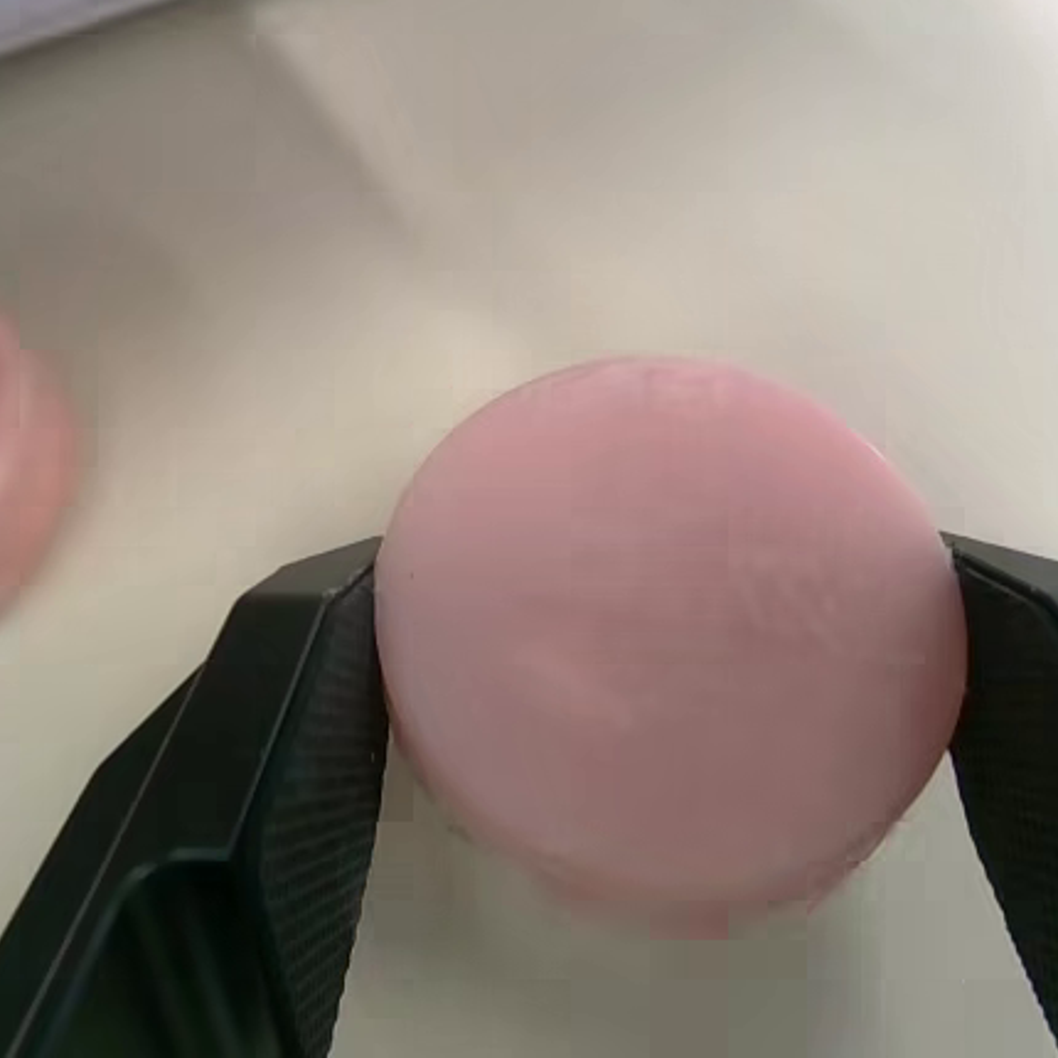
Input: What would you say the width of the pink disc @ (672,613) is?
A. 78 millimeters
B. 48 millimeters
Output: B
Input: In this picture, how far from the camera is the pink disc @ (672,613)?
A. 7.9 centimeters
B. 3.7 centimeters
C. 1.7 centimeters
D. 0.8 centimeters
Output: A
